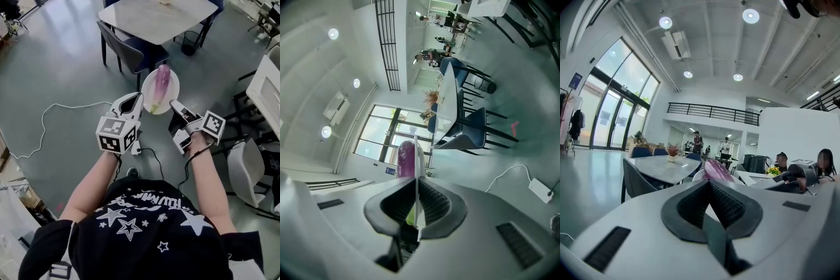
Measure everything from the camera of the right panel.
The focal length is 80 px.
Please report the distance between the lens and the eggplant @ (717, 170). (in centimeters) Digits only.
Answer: 19.6
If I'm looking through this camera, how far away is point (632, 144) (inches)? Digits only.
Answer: 129.6
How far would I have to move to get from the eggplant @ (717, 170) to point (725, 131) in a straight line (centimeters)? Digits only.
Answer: 568.0
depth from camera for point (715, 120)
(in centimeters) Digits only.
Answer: 479.2
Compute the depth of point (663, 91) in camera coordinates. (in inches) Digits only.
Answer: 191.3
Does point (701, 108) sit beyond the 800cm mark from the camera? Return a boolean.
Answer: false
